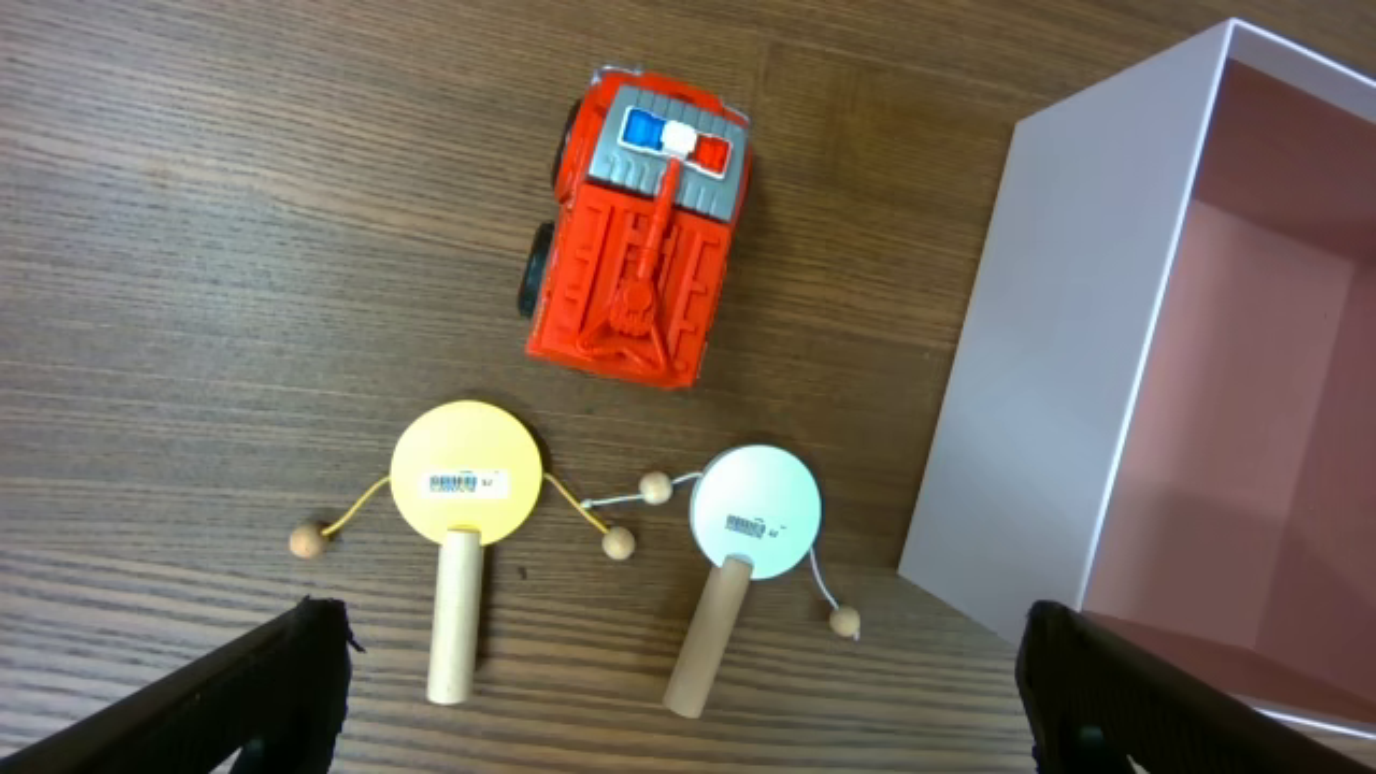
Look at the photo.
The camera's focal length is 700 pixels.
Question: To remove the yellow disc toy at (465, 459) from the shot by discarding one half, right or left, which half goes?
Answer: left

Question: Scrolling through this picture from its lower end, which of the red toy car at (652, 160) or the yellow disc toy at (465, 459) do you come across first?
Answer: the yellow disc toy

